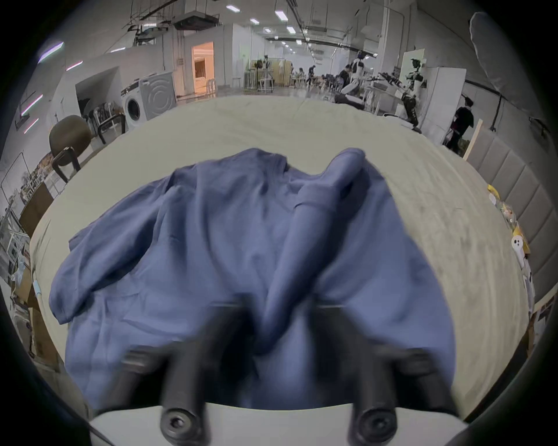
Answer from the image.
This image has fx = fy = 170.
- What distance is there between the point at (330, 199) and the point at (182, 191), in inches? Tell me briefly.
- Between the point at (330, 199) and the point at (182, 191), the distance is 6.8 in.
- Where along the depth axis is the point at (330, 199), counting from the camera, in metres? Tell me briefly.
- Relative to the camera, the point at (330, 199) sits at a depth of 0.153 m.
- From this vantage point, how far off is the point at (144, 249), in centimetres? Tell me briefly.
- The estimated depth of the point at (144, 249) from the camera is 15.1 cm.
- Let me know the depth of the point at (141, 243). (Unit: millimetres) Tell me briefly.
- The z-distance from the camera to the point at (141, 243) is 149 mm.
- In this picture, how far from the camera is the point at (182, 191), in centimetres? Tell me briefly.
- The point at (182, 191) appears at a camera distance of 18.2 cm.
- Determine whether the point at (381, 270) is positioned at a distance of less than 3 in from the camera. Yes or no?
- no
